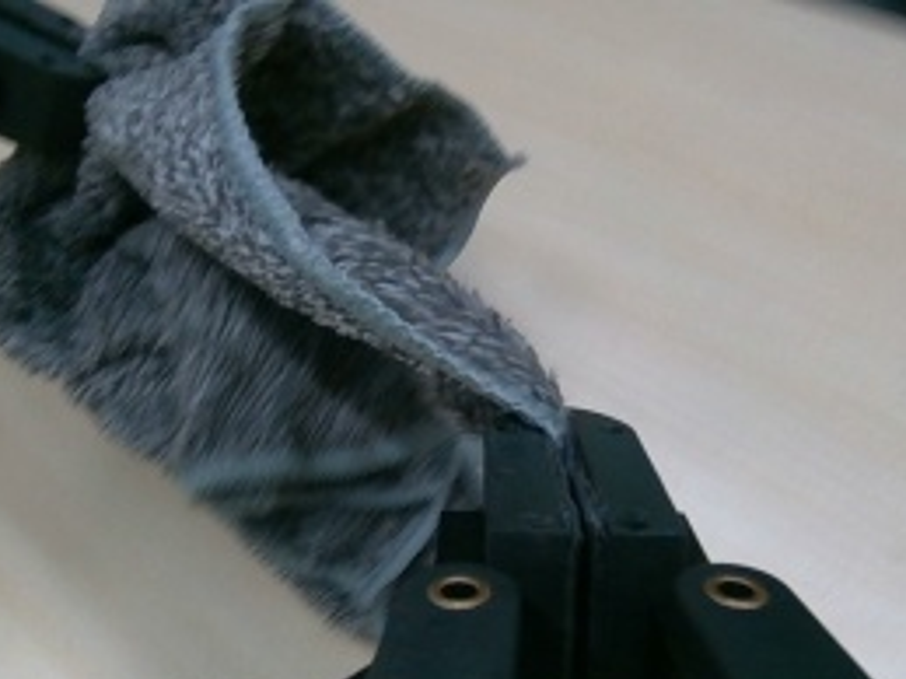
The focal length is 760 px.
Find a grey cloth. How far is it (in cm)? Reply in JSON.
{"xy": [138, 288], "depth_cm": 17.8}
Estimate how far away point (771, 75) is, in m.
0.371
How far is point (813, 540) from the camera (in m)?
0.221
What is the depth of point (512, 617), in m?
0.068
